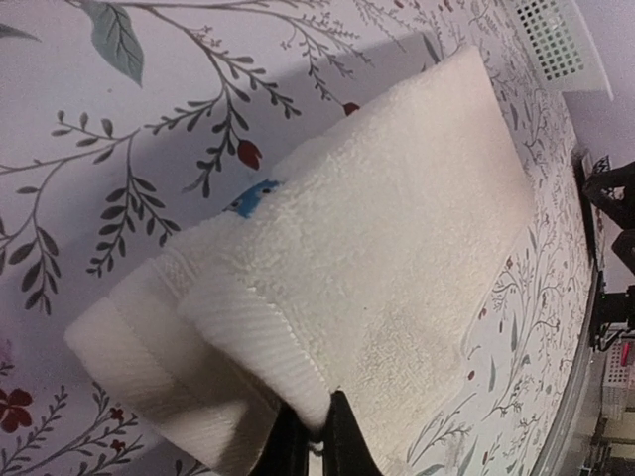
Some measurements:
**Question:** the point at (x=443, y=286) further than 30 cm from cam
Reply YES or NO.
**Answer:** NO

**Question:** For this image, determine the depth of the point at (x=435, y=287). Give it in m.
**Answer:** The point at (x=435, y=287) is at a depth of 0.157 m.

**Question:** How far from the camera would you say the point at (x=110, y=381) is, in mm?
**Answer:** Measured from the camera, the point at (x=110, y=381) is 74 mm away.

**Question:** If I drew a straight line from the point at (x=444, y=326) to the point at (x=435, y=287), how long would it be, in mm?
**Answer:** distance from the point at (x=444, y=326) to the point at (x=435, y=287) is roughly 23 mm

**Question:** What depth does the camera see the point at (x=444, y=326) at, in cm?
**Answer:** The range from the camera to the point at (x=444, y=326) is 16.1 cm.

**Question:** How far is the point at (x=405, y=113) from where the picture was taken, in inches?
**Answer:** From the lens, the point at (x=405, y=113) is about 5.7 in away.

